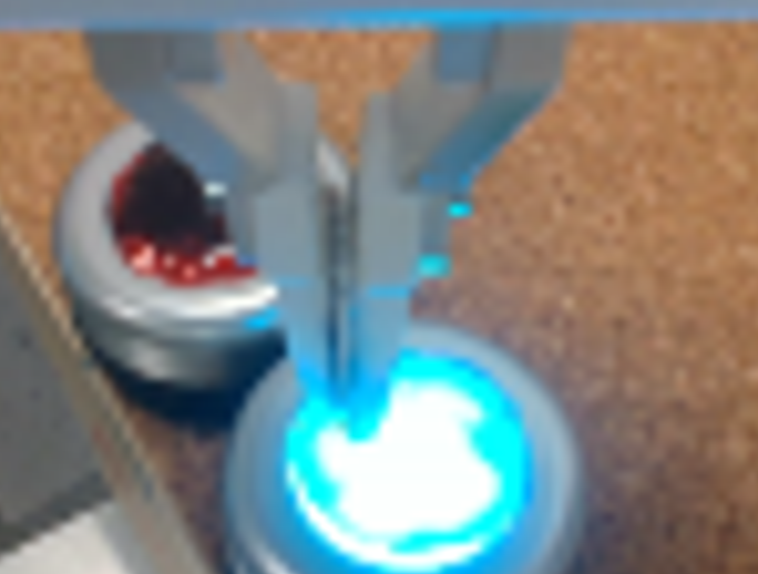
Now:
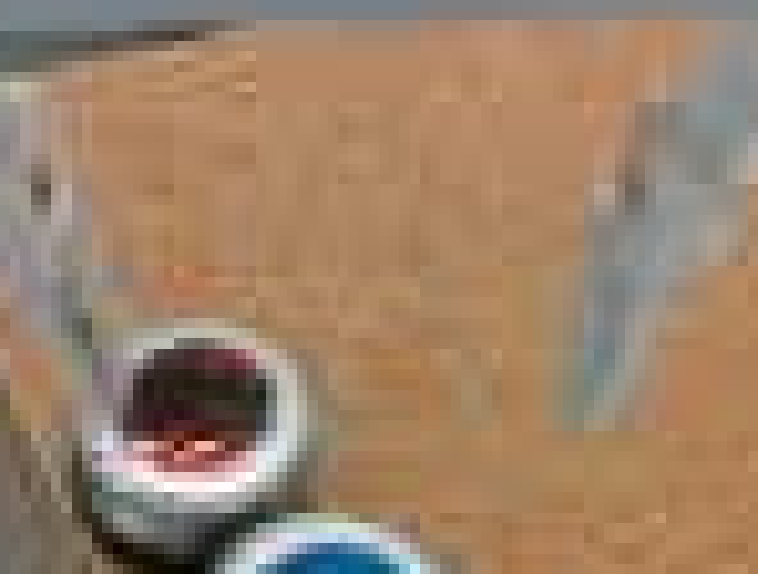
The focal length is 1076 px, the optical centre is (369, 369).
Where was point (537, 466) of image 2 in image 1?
[656, 245]
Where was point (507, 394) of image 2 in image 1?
[610, 160]
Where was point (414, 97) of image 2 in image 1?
out of view
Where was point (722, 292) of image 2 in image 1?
out of view
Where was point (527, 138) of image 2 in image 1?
out of view
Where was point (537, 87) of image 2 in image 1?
out of view
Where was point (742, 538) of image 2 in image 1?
out of view
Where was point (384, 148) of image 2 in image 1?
out of view
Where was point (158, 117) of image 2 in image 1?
out of view
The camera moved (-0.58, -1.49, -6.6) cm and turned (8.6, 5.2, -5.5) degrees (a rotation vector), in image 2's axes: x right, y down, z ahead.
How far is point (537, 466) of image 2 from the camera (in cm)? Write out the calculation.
Same point in image 1: (656, 245)
Lens distortion: small
With the camera's turn undone = (656, 245) rotated by (-8.6, -5.2, 5.5) degrees = (555, 431)
Parallax in y = 431 - 466 = -35 px
Pixels from centre = 431 - 369 = 62 px
Depth = (focal length · move down - pixels from centre · move ahead) / parallax = (1076 · (-1.49) - 62 · (-6.6)) / (-35) = (-1603.24 - (-409.2)) / (-35) = -1194.04 / (-35) = 34.1 cm
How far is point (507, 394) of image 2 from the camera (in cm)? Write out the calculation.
Same point in image 1: (610, 160)
Lens distortion: small
With the camera's turn undone = (610, 160) rotated by (-8.6, -5.2, 5.5) degrees = (517, 344)
Parallax in y = 344 - 394 = -50 px
Pixels from centre = 344 - 369 = -25 px
Depth = (focal length · move down - pixels from centre · move ahead) / parallax = (1076 · (-1.49) - (-25) · (-6.6)) / (-50) = (-1603.24 - 165) / (-50) = -1768.24 / (-50) = 35.4 cm
